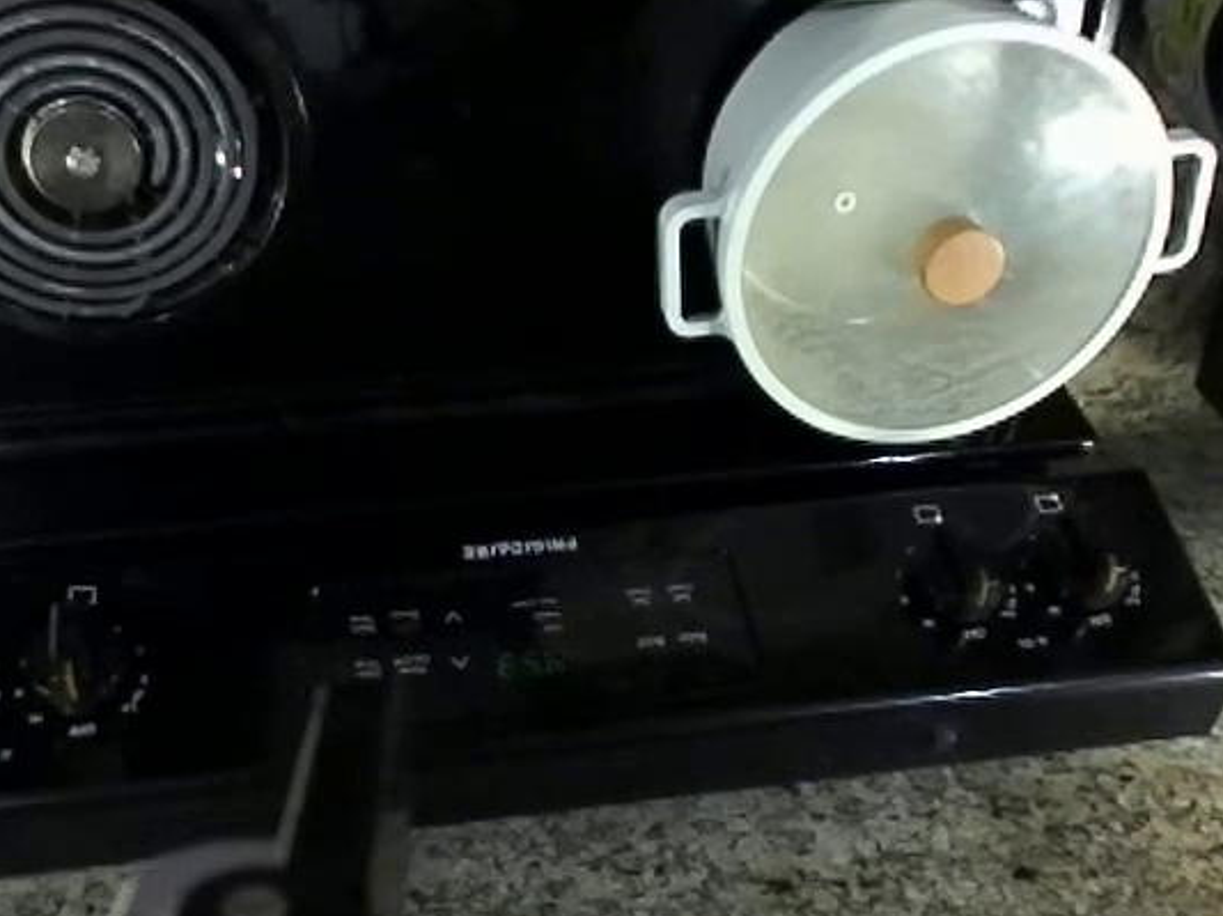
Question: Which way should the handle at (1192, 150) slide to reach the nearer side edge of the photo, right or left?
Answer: right

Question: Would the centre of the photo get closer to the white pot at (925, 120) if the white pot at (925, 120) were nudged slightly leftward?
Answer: yes

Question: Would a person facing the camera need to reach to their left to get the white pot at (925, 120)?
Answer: yes

